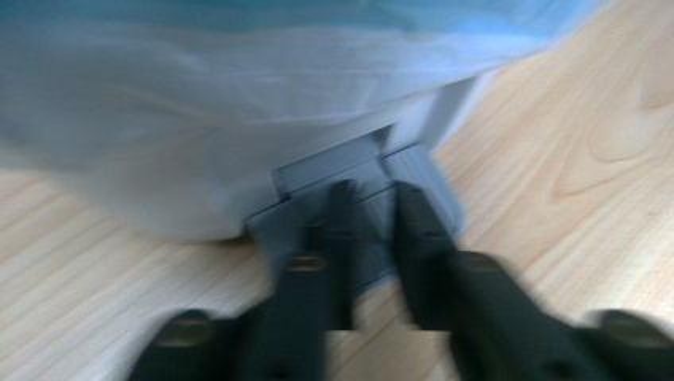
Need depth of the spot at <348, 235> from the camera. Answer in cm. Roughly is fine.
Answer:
8 cm
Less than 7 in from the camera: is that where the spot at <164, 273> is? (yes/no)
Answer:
Yes
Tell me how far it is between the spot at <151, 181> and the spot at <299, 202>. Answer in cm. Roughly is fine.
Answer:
4 cm
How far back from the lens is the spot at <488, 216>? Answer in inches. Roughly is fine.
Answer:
5 in
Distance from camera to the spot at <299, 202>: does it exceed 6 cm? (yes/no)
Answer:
Yes
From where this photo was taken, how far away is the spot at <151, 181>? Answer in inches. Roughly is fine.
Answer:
3 in
